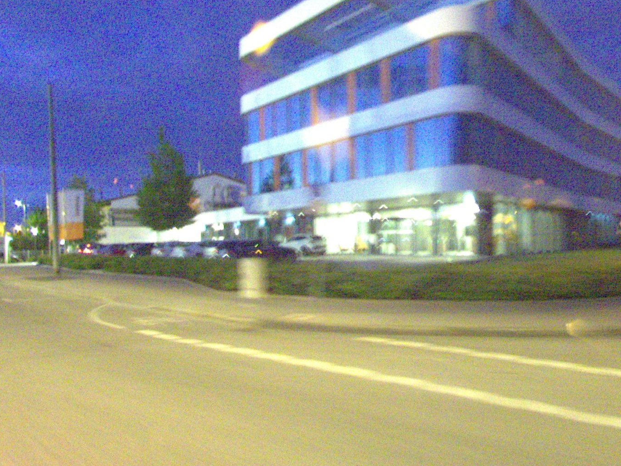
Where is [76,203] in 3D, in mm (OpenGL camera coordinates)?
(-19686, 2366, -39819)

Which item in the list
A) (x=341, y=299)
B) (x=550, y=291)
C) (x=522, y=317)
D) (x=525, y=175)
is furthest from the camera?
(x=525, y=175)

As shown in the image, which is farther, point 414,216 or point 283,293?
point 414,216

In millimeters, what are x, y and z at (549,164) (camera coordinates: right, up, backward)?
(15949, 4434, -29760)

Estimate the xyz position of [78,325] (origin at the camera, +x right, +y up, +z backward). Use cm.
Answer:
(-526, -206, -1063)

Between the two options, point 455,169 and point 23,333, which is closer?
point 23,333

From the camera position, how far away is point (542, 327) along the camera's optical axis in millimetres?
7446

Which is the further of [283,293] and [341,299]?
[283,293]

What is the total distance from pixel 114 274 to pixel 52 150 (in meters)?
8.34

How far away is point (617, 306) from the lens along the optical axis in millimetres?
8878

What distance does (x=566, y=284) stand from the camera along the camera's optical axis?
31.6ft

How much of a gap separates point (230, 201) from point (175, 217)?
46.8 metres

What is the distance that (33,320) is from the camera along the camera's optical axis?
11.7m

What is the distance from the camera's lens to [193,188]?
31.2 metres

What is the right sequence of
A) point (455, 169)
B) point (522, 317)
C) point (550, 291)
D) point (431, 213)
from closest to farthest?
point (522, 317) → point (550, 291) → point (455, 169) → point (431, 213)

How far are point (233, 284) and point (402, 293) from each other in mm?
6257

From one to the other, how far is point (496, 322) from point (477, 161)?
1458 centimetres

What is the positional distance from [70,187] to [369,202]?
3596 cm

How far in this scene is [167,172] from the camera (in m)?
33.0

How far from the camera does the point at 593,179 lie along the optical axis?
3840 centimetres

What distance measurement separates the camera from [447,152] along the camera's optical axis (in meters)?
21.1

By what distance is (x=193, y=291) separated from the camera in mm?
17401

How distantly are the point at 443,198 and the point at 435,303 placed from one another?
1314 cm
